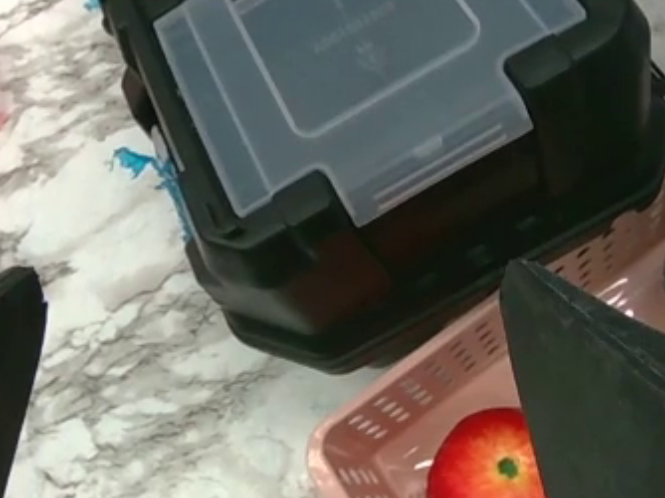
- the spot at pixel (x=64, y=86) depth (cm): 59.9
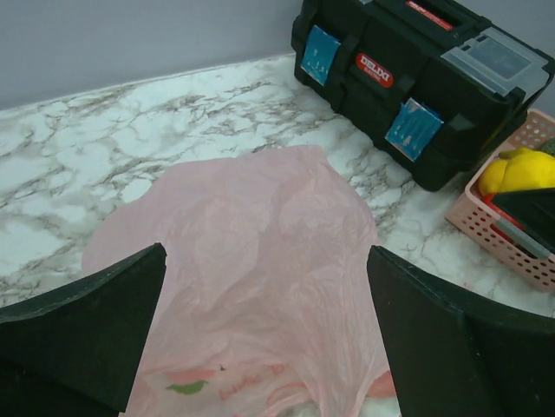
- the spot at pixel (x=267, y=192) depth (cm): 36.6
